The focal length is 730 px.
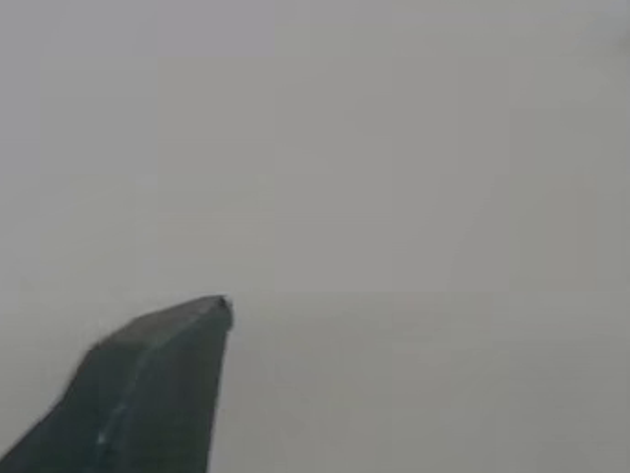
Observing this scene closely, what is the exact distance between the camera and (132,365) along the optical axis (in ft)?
0.236

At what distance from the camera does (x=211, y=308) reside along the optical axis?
9.6cm

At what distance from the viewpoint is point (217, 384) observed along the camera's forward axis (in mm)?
95

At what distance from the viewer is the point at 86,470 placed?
0.201 ft

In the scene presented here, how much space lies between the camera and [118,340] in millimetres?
78
